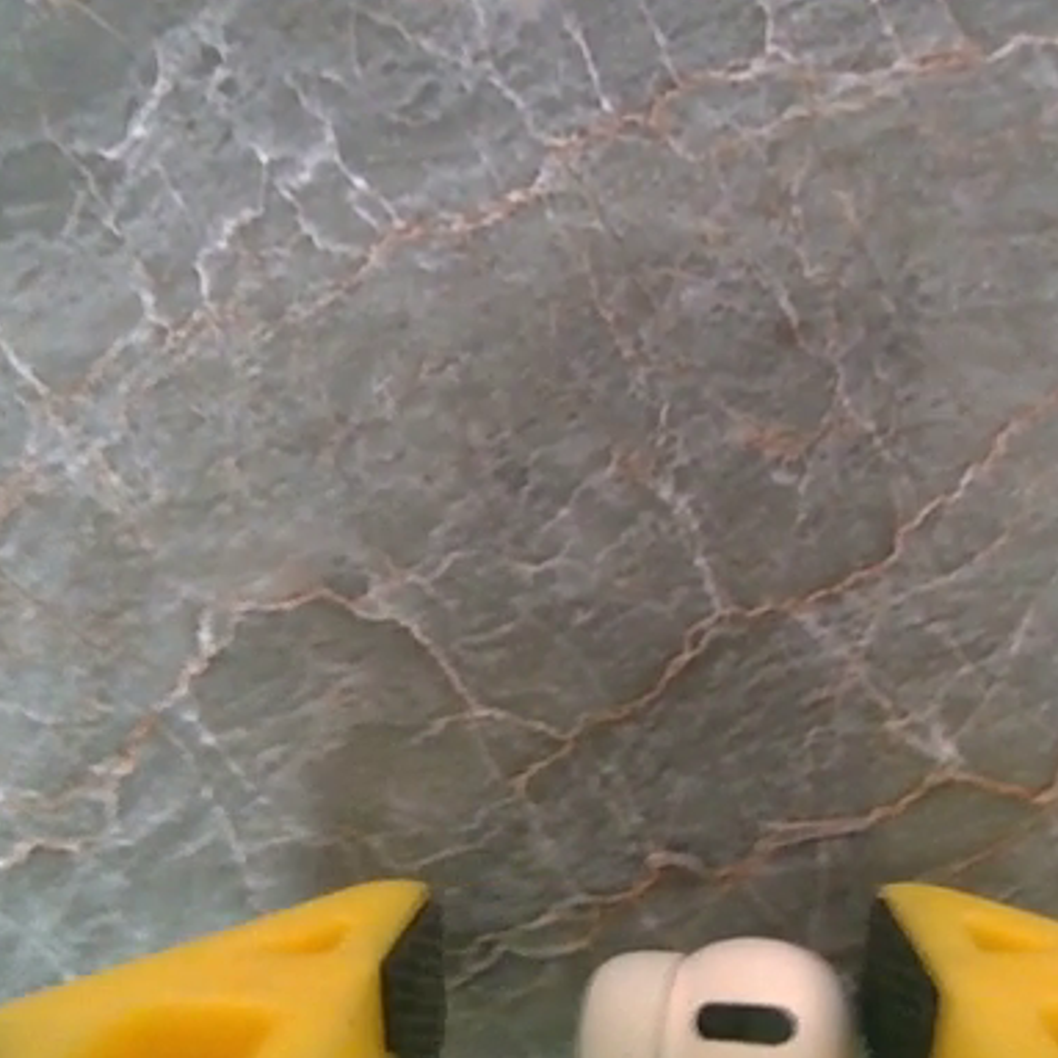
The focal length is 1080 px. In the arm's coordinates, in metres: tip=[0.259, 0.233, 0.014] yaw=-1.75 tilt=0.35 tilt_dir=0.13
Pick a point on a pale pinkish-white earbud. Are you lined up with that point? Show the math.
Pale pinkish-white earbud: at (722, 1031)
Spot straight below the gripper: (659, 930)
Offset right in the picture ≈ 0.006 m
Offset up in the picture ≈ -0.004 m
Picture right, in the arm's axes = (cos(yaw), sin(yaw)) = (cos(-1.75), sin(-1.75)) = (-0.178, -0.984)
Picture up, in the arm's axes = (-sin(yaw), cos(yaw)) = (0.984, -0.178)
Move = offset right · picture right + offset up · picture up = 0.006 · (-0.178, -0.984) + (-0.004) · (0.984, -0.178) = (-0.005, -0.005) m
New position = tip + move = (0.259, 0.233) + (-0.005, -0.005) = (0.254, 0.228) m
Length of the move = √((-0.005)² + (-0.005)²) = 0.007 m
Lined up (within 0.02 m)? 0.007 < 0.02, so yes
